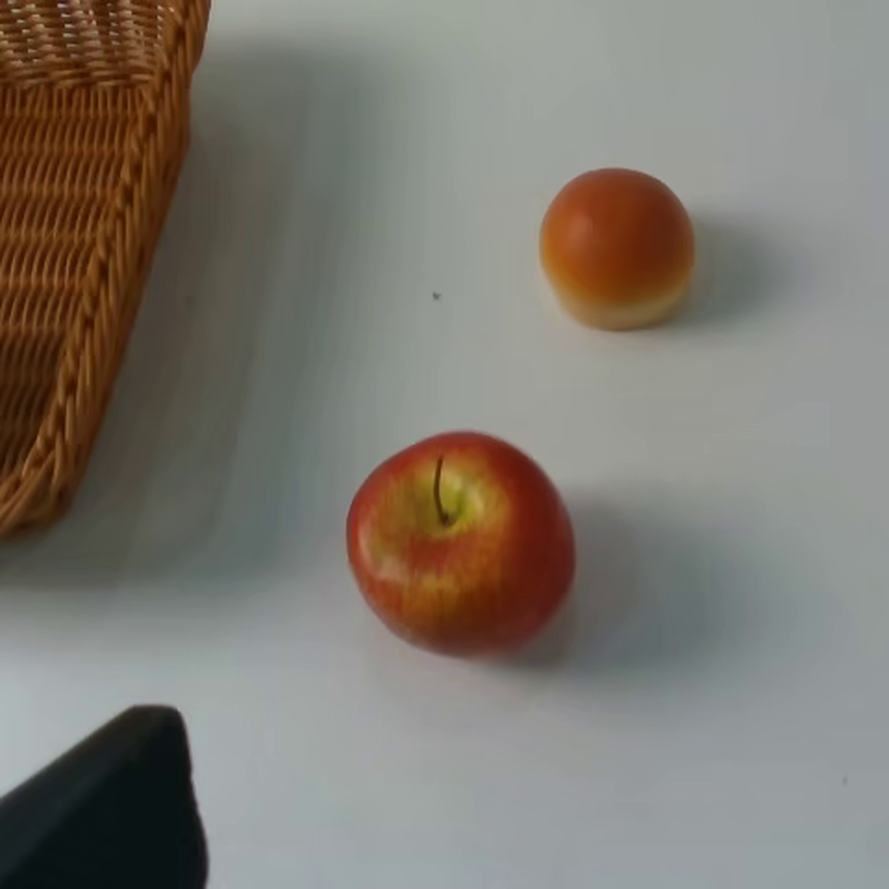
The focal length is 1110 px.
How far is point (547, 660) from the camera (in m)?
0.422
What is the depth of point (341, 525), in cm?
45.3
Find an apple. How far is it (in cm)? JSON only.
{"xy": [458, 526], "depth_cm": 38.0}
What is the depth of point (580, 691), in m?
0.416
